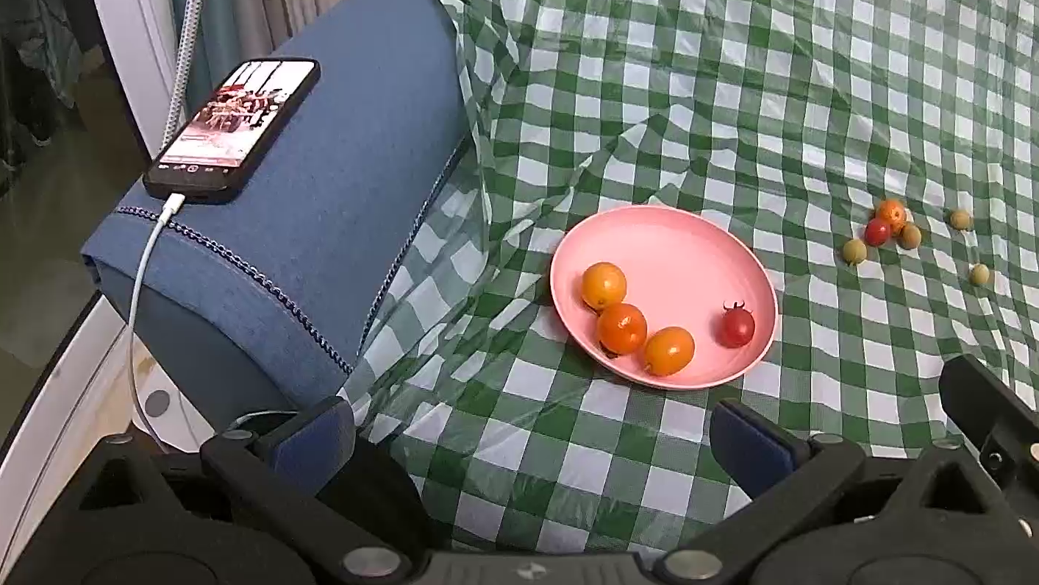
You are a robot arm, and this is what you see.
1. Which statement about distance from the camera is true: the small round red tomato-like fruit at pixel column 879, row 232 is nearer or the phone is nearer?
the phone is nearer
2. Suppose I rotate this shot 90° counterclockwise to make it portrait. Will the cherry tomato at pixel column 621, row 331 sit lower or higher in the frame than the small round red tomato-like fruit at pixel column 879, row 232?
lower
3. To get the phone out of the picture by the shortest sideways route, do I slide it right or left?
left
4. If the photo were cut vertically halfway between the cherry tomato at pixel column 621, row 331 and the small round red tomato-like fruit at pixel column 879, row 232, would the small round red tomato-like fruit at pixel column 879, row 232 be on the right or left piece?
right
5. Scanning the photo bottom row first and moving up, which gets encountered earlier, the cherry tomato at pixel column 621, row 331 or the phone?
the cherry tomato
6. Is a small cleared corner of the counter enough for the smooth round pink plate at pixel column 682, row 265 if it's enough for the cherry tomato at pixel column 621, row 331?
no
